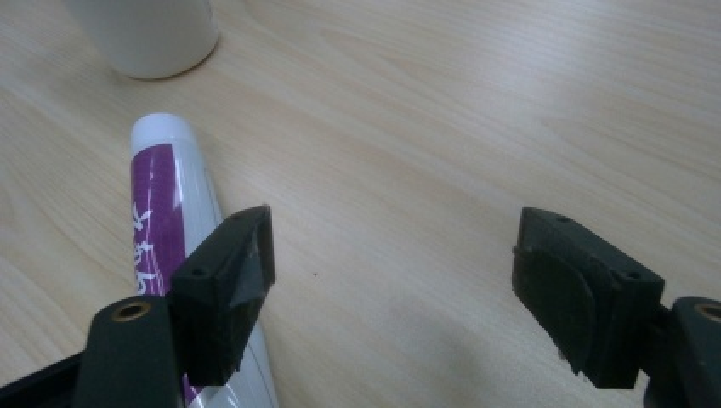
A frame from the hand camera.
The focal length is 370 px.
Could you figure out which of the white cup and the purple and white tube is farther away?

The white cup.

